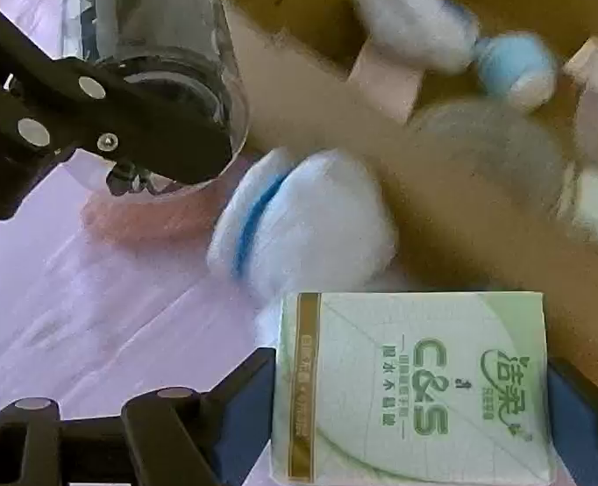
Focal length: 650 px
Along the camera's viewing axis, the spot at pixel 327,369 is 12 cm out.
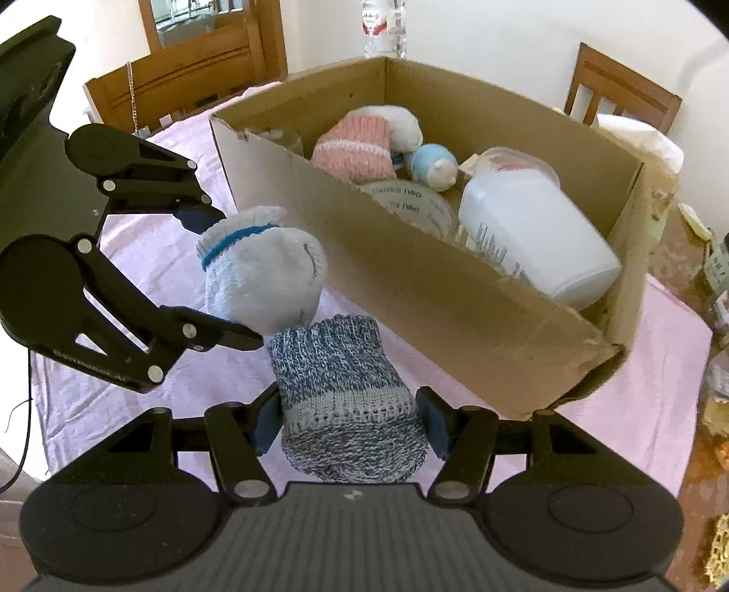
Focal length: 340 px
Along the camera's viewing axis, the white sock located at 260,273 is 15 cm out.
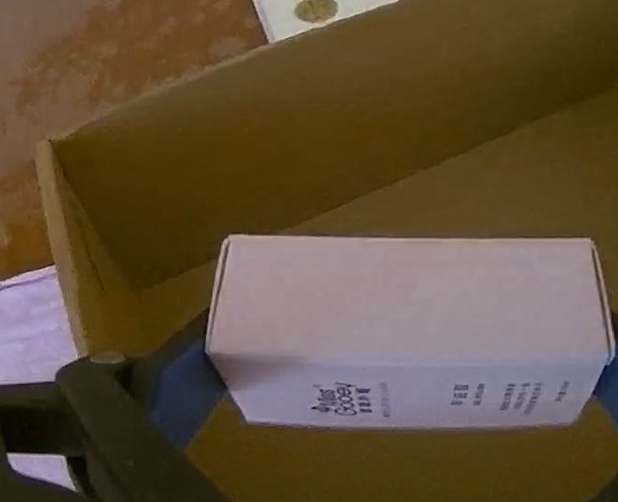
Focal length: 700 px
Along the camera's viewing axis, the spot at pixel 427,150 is 33 cm out.
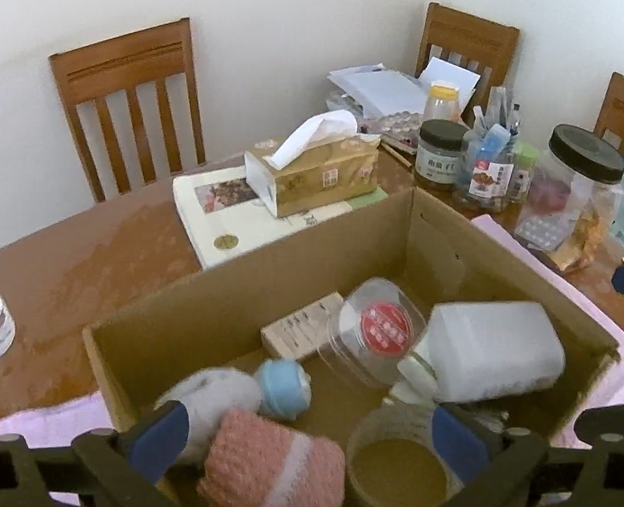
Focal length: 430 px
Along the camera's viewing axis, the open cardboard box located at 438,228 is 36 cm out.
